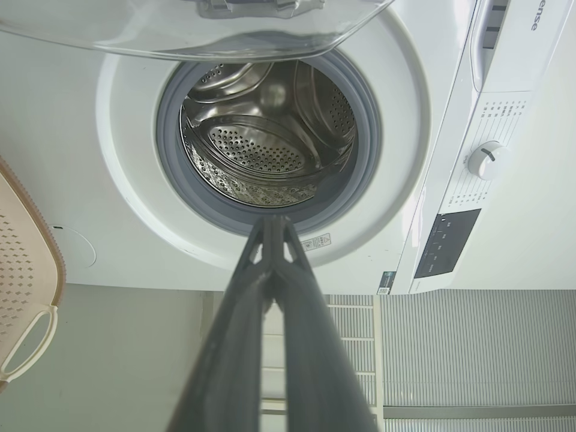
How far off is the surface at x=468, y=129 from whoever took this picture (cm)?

About 42.7 centimeters.

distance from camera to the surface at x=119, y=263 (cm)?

About 58.1 centimeters.

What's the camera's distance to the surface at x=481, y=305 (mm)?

About 2170 millimeters.

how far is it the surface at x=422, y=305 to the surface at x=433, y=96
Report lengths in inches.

About 83.5 inches.

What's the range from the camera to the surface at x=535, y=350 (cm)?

About 211.5 centimeters.

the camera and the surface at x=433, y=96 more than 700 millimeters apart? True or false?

False.

